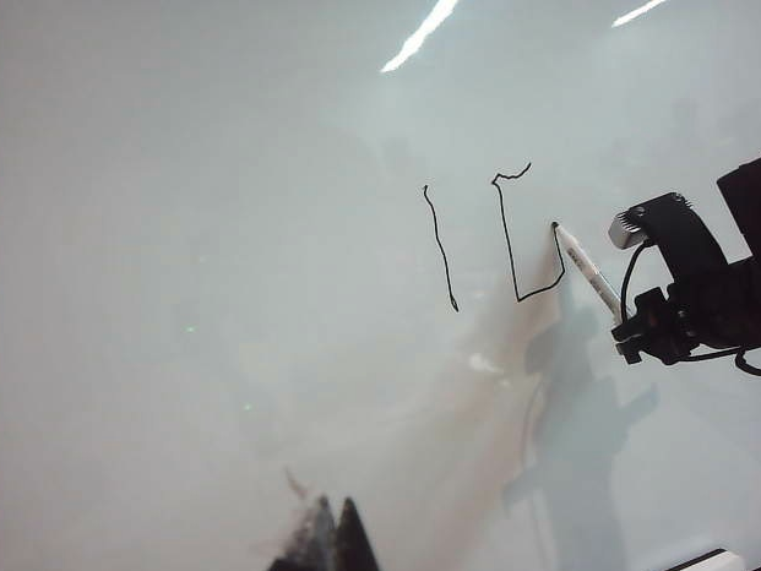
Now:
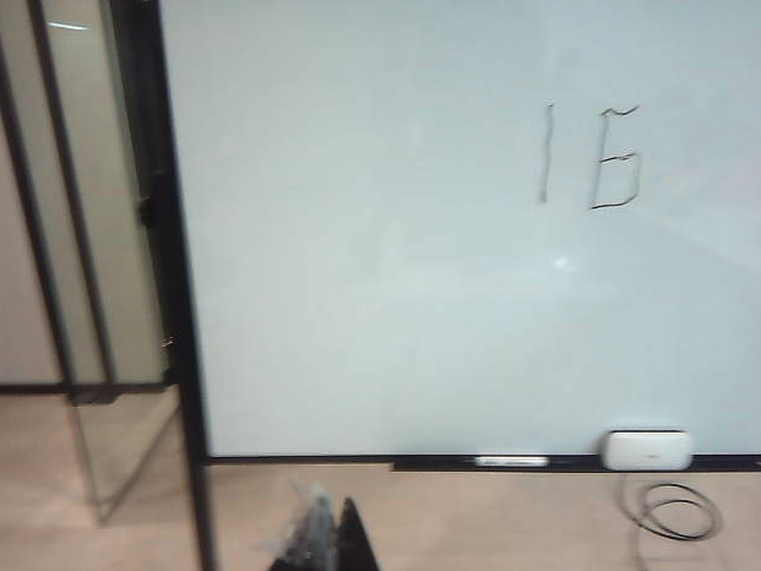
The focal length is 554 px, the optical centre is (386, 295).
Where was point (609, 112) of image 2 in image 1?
[498, 178]
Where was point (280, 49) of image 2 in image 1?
[18, 200]
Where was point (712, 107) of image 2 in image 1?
[612, 144]
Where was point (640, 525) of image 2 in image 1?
out of view
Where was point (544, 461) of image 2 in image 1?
out of view
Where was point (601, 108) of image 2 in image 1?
[488, 176]
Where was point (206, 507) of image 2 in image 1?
out of view
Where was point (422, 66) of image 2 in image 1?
[240, 177]
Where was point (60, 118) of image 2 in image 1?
out of view
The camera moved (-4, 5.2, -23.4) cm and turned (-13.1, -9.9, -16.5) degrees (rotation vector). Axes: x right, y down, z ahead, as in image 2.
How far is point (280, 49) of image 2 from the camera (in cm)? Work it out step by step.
Same point in image 1: (18, 200)
Lens distortion: small
With the camera's turn undone = (18, 200) rotated by (13.1, 9.9, 16.5) degrees = (176, -11)
Shift in x = 176 − 280 = -104 px
Pixels from centre = 176 − 386 = -210 px
Depth = (focal length × move right − pixels from centre × move ahead) / shift = (554 × (-4) − (-210) × (-23.4)) / (-104) = (-2216 − 4914) / (-104) = -7130 / (-104) = 68.6 cm
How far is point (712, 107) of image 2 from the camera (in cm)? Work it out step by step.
Same point in image 1: (612, 144)
Lens distortion: small
With the camera's turn undone = (612, 144) rotated by (13.1, 9.9, 16.5) degrees = (821, 77)
Shift in x = 821 − 712 = 109 px
Pixels from centre = 821 − 386 = 435 px
Depth = (focal length × move right − pixels from centre × move ahead) / shift = (554 × (-4) − 435 × (-23.4)) / 109 = (-2216 − (-10179)) / 109 = 7963 / 109 = 73.1 cm
